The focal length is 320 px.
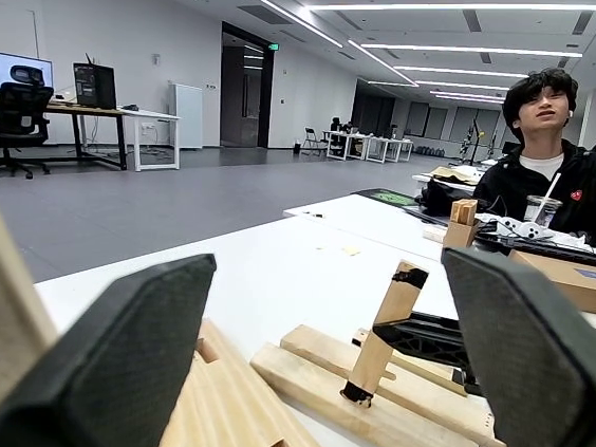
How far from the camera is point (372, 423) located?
248mm

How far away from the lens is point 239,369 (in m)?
0.277

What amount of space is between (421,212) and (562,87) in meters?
0.556

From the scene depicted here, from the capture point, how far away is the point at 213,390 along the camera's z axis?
253 mm

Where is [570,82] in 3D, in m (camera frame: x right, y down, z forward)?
(0.827, -0.428, 0.964)

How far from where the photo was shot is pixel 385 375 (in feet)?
0.967

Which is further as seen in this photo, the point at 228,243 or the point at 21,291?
the point at 228,243

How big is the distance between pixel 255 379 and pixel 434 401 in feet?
0.522

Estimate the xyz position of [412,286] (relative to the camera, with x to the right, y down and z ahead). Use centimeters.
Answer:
(8.9, 4.9, 24.2)

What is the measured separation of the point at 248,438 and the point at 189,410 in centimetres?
5.1

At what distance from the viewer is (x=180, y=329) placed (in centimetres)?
7.7

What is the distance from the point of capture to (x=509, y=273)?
0.065 meters

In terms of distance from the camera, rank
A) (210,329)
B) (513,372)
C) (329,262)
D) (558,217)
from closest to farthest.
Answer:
(513,372)
(210,329)
(329,262)
(558,217)

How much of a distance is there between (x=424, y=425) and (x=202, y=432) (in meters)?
0.177

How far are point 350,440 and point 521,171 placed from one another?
3.782 ft

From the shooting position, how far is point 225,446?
0.209 metres

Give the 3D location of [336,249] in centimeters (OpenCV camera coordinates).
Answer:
(8.2, 5.6, 66.7)

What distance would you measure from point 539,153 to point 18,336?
1327mm

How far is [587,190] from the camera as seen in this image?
3.354ft

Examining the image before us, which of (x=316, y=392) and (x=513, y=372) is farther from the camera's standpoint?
(x=316, y=392)

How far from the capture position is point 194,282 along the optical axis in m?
0.085

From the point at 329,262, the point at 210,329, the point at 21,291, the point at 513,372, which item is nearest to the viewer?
the point at 513,372

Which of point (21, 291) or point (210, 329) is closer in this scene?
point (21, 291)
